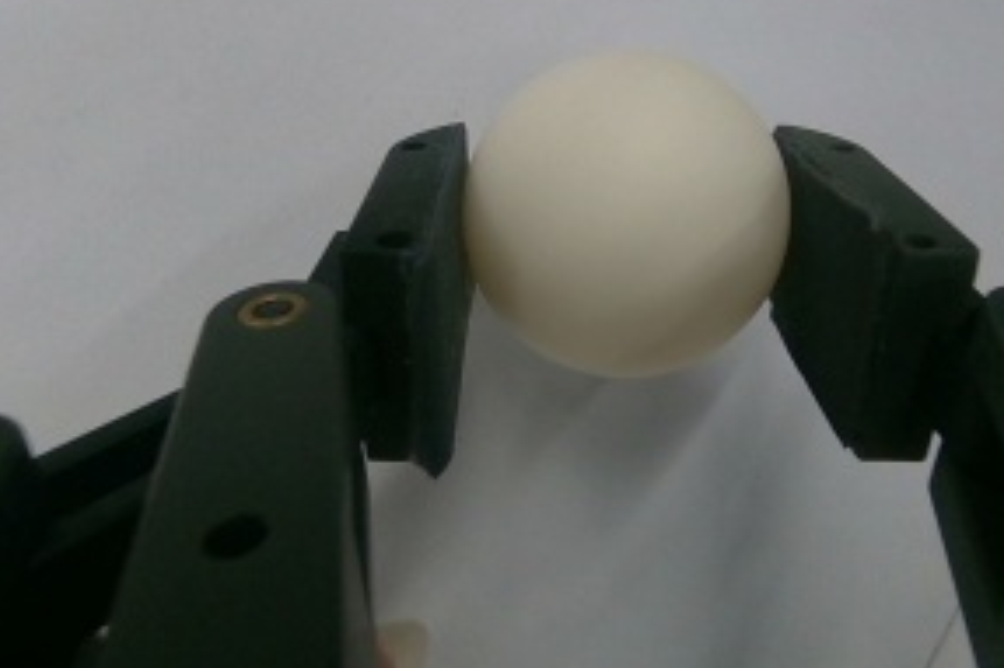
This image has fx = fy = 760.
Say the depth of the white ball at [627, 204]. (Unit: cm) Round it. 8 cm.
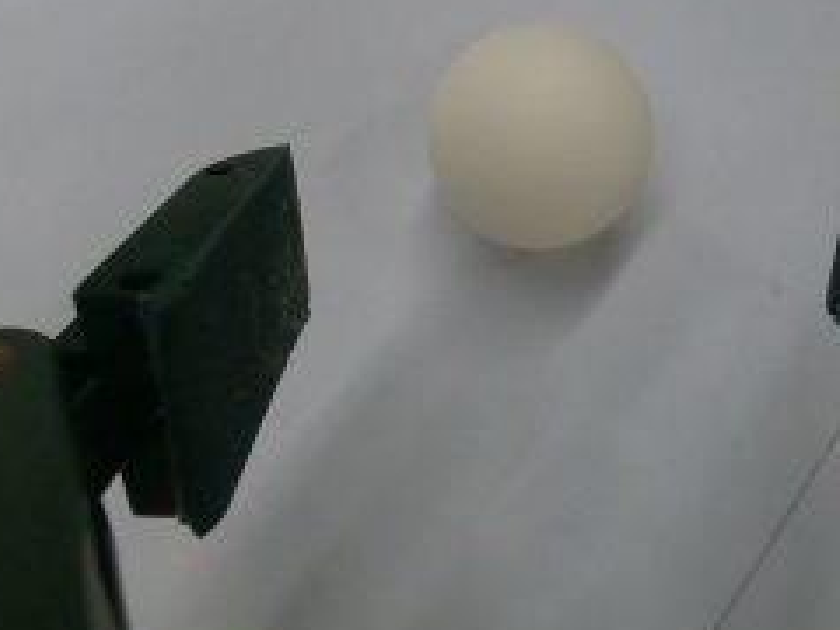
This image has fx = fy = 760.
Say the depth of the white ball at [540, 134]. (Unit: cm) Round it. 12 cm.
